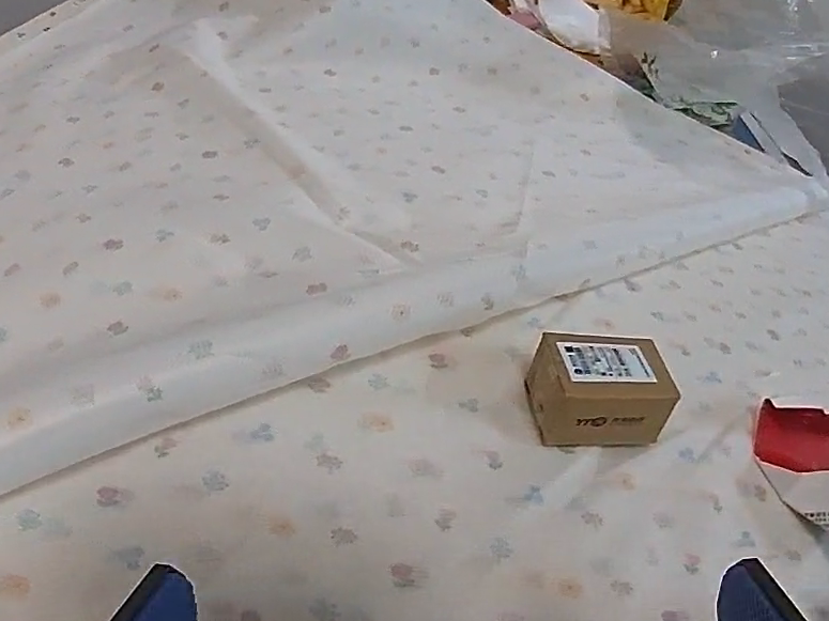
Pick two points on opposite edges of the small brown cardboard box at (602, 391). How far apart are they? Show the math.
Real size ≈ 3.9 cm
Edges: (602, 337), (602, 447)
Size in pixels = 447 − 337 = 110 px
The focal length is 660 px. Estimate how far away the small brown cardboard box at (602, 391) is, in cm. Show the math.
Depth = focal length × real size / size in pixels = 660 × 3.9 / 110 = 23.4 cm
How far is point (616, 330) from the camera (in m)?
0.288
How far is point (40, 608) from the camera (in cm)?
14.2
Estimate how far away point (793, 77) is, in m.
0.359
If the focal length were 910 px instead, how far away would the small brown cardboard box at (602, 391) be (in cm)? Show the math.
Depth = focal length × real size / size in pixels = 910 × 3.9 / 110 = 32.3 cm
